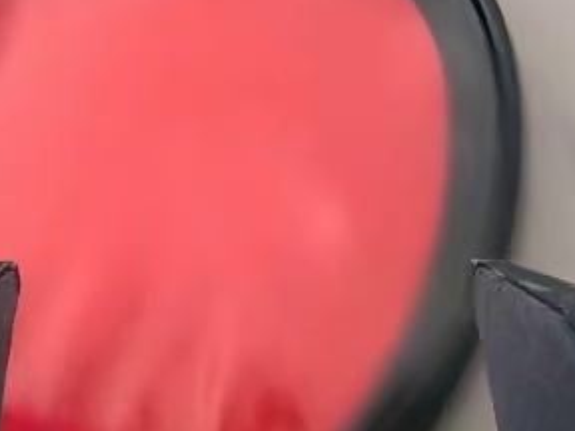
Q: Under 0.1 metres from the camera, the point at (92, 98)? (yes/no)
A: No
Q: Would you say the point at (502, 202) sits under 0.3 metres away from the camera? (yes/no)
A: Yes
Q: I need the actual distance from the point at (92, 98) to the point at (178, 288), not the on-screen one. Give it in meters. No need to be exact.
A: Around 0.06 metres
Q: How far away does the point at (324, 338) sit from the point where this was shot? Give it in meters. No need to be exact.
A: Around 0.16 metres
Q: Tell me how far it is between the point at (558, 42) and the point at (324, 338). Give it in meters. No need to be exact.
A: Around 0.09 metres
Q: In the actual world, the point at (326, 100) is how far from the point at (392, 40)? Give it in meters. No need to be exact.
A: Around 0.02 metres
